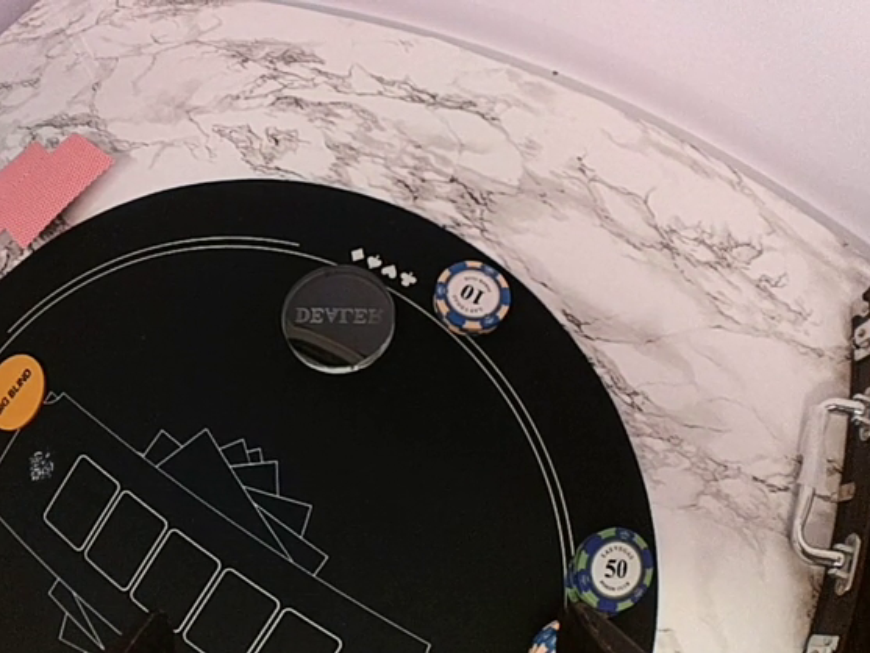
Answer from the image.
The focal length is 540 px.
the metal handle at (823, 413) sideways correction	right by 28.4 cm
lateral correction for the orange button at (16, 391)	left
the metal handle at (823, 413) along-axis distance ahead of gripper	14.7 cm
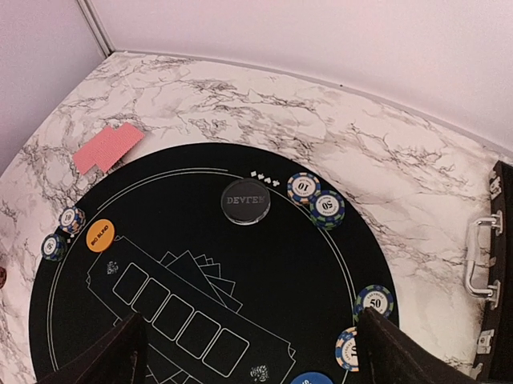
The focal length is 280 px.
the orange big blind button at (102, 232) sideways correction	left by 20.3 cm
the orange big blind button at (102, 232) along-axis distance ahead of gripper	22.1 cm
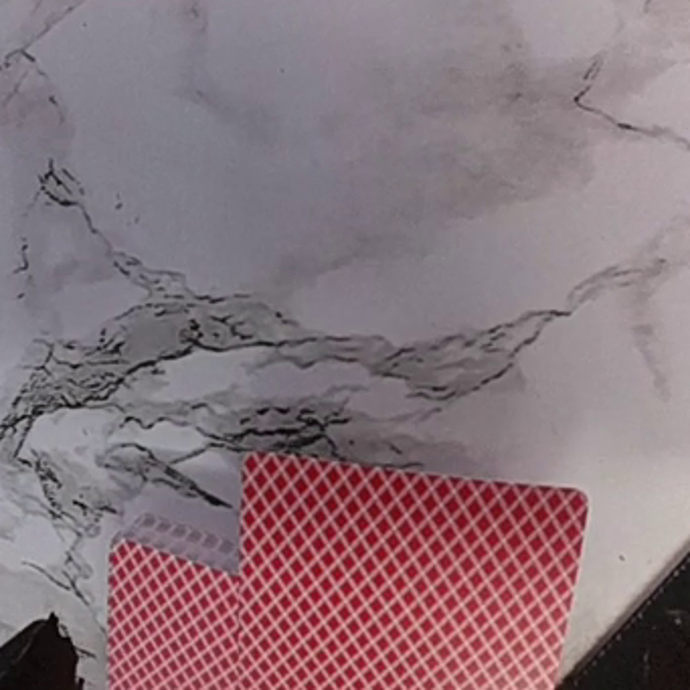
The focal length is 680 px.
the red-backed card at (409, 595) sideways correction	right by 0.9 cm
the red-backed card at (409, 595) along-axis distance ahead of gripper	2.3 cm
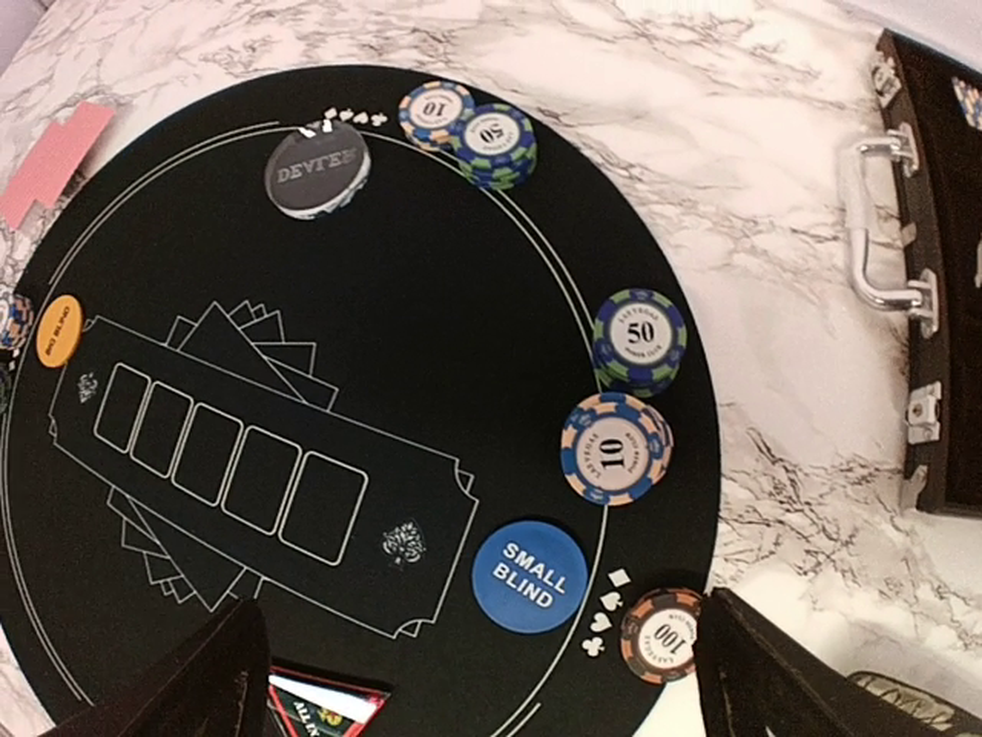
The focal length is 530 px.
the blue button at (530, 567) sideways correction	right by 2.1 cm
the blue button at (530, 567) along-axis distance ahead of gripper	9.0 cm
